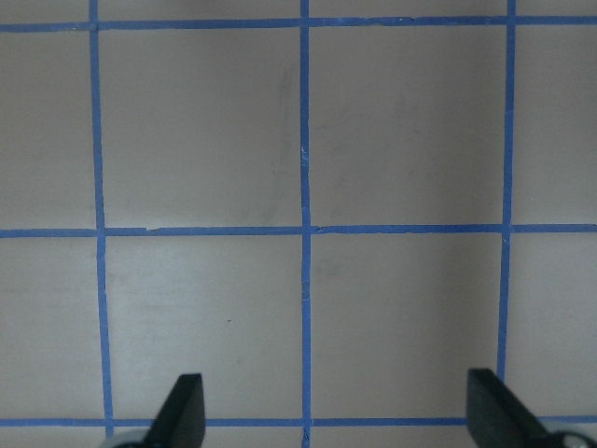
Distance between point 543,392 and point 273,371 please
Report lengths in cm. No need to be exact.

33

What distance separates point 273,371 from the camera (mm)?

524

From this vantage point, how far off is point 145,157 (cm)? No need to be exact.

50

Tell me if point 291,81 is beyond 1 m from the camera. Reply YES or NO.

NO

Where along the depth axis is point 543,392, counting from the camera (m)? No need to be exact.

0.52

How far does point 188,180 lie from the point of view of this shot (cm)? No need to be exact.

51

